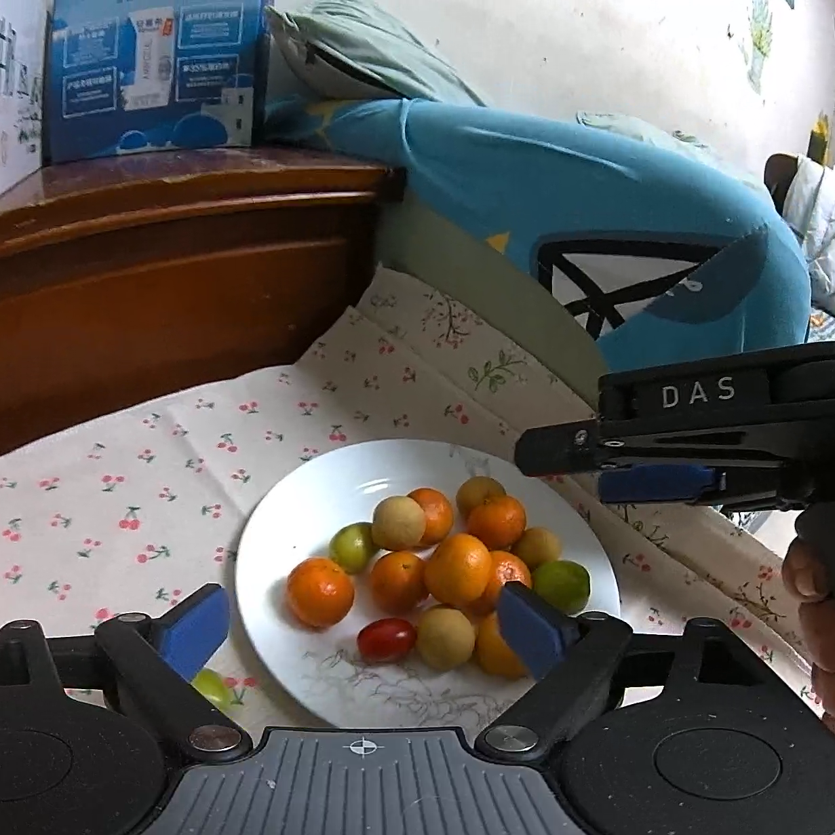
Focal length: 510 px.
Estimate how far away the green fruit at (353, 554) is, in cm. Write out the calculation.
True size ≈ 2.4 cm
Endpoints: (346, 526), (358, 573)
Size in the image = sqrt((358 - 346)^2 + (573 - 526)^2) = 49 px
Depth = focal length * true size / size in the image = 510 * 2.4 / 49 = 25.0 cm
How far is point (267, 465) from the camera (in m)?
0.32
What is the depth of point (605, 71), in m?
0.75
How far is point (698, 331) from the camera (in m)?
0.20
